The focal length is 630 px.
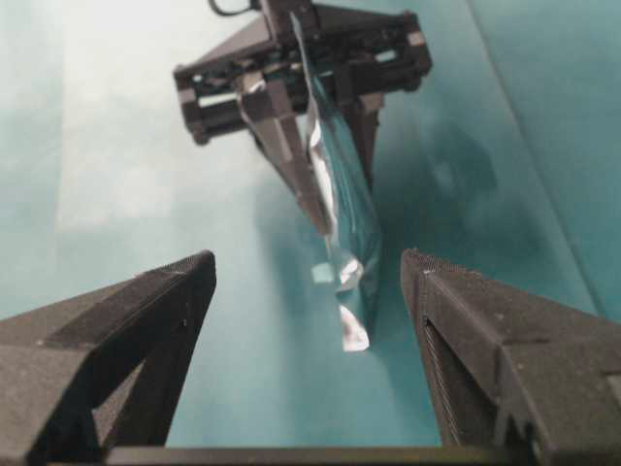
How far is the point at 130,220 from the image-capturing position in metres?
0.459

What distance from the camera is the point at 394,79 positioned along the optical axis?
0.344m

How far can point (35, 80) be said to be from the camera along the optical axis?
55.4 cm

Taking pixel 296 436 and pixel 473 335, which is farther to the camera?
pixel 296 436

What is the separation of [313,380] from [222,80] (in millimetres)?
179

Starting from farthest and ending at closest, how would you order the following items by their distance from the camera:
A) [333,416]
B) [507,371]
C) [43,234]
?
[43,234] → [333,416] → [507,371]

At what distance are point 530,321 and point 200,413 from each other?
318 millimetres

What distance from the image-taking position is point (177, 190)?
46.1cm

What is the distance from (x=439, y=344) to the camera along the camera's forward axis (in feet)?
0.414

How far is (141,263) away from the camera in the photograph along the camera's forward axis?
440 millimetres

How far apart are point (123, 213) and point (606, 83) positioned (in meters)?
0.347

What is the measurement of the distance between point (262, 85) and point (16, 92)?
33.3 cm

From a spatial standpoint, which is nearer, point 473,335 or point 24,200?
point 473,335

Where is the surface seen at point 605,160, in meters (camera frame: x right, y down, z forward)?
(0.186, -0.051, 0.392)

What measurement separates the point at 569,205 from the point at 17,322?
1.171 feet

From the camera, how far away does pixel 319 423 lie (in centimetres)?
36.0

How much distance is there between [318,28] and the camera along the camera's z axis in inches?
12.43

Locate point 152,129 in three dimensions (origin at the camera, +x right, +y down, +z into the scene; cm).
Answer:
(-12.1, -8.8, 49.5)

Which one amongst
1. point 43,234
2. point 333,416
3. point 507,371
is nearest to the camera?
point 507,371

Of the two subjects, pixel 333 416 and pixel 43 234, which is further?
pixel 43 234

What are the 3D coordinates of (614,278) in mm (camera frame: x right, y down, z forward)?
(175, 21, 358)

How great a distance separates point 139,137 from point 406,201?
22.0cm

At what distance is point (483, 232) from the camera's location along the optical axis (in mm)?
389
